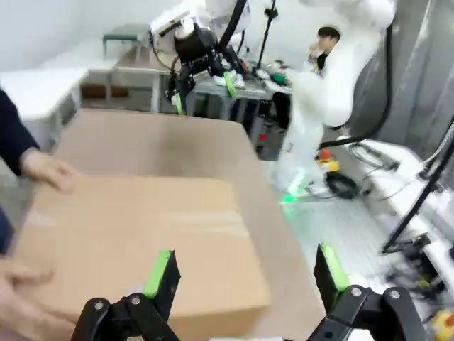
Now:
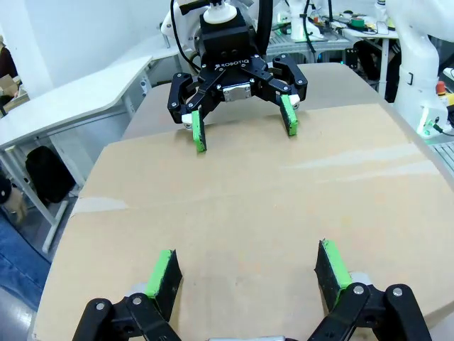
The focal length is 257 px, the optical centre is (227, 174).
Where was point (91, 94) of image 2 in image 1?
[27, 99]
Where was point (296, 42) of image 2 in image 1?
[217, 85]
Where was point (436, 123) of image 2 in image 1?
[309, 186]
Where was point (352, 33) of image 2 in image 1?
[271, 86]
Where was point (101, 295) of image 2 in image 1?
[43, 268]
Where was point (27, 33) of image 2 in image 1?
out of view
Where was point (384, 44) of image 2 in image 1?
hidden
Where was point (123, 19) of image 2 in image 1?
[72, 18]
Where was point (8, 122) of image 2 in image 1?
out of view
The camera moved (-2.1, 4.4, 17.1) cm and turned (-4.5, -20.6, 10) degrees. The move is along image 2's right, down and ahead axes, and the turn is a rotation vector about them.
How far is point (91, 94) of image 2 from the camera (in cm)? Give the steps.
Same point in image 1: (27, 99)
Lens distortion: too large to triangulate
Depth by eye ≈ 87.6 cm
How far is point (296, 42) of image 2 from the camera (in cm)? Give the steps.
Same point in image 1: (217, 85)
Lens distortion: too large to triangulate
Depth by eye ≈ 149.4 cm
